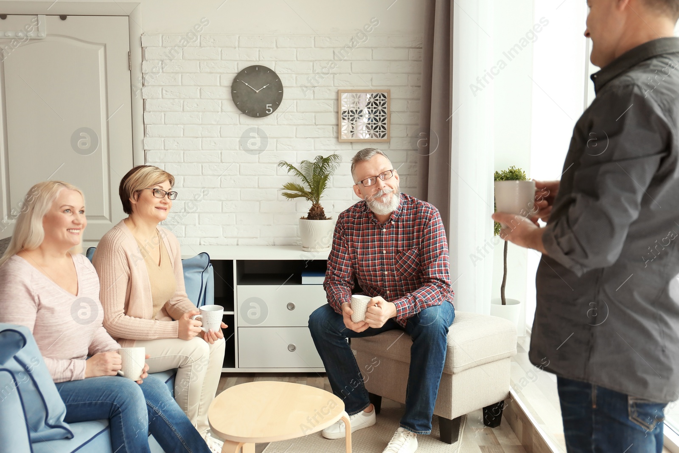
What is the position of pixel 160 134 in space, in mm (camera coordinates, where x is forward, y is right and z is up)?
(3184, -1135, 582)

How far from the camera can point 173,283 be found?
213 cm

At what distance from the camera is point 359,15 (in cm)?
312

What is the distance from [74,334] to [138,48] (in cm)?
218

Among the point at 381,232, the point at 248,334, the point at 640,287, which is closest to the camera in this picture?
the point at 640,287

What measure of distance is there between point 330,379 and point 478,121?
1.42 meters

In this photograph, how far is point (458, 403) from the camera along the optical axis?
6.73 feet

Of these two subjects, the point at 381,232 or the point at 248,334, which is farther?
the point at 248,334

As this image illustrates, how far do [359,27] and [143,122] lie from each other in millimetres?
1486

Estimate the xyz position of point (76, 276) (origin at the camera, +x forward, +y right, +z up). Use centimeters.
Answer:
(166, -87, -17)

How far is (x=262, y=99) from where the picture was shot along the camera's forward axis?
3139mm

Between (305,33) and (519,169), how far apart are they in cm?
153

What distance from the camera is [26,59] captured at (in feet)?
10.2

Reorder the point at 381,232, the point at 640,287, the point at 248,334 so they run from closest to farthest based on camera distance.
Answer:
the point at 640,287 → the point at 381,232 → the point at 248,334

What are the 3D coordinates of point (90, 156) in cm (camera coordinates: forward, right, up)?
(319, -158, 45)

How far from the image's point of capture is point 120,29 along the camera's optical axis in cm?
312

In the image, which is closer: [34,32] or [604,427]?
[604,427]

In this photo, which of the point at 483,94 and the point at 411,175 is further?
the point at 411,175

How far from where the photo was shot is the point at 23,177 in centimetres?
318

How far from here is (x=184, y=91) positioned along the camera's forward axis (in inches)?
124

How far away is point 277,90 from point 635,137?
102 inches

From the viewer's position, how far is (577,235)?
2.70 ft

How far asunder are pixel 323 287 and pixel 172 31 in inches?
73.6
